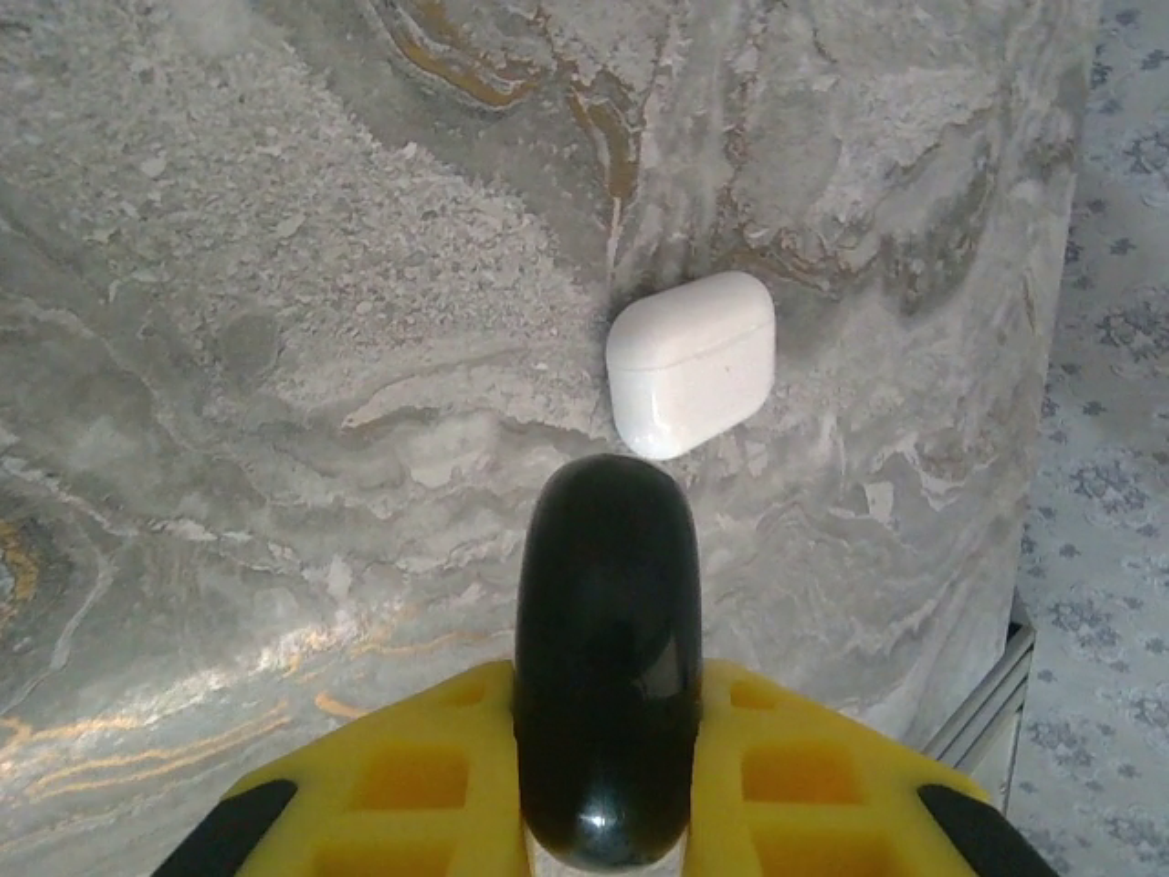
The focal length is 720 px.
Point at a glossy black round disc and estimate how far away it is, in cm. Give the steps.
Position in the image: (609, 603)
Opposite edges: (515, 659), (701, 663)
Apparent size = √((701 − 515)² + (663 − 659)²) = 186 px
True size ≈ 1.9 cm
Depth = focal length × true size / apparent size = 720 × 1.9 / 186 = 7.4 cm
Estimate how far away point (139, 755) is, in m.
0.132
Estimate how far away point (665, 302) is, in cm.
18.3
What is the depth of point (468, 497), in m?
0.171
